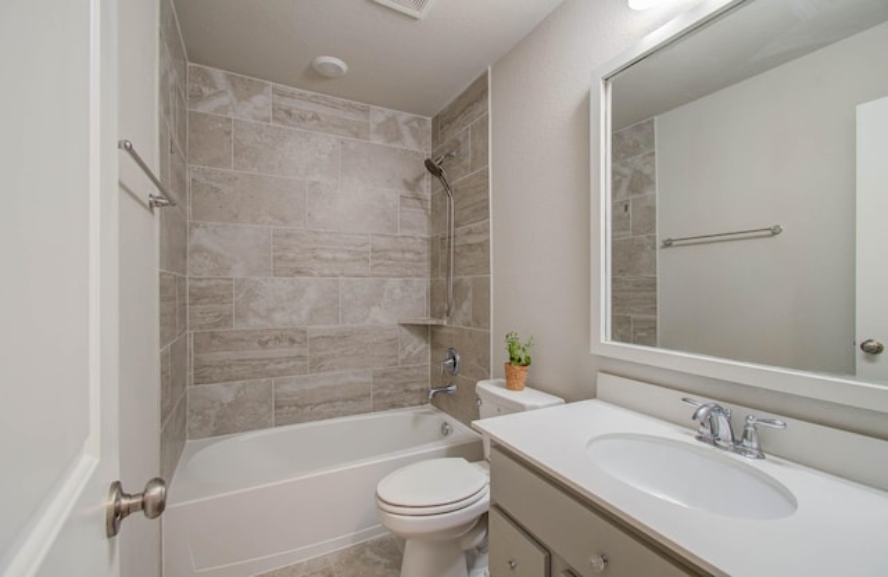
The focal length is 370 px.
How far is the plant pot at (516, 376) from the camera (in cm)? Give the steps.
Edges: (516, 363), (516, 391)
True size ≈ 12.4 cm
Apparent size = 391 - 363 = 28 px
Distance = focal length * true size / apparent size = 370 * 12.4 / 28 = 163.9 cm
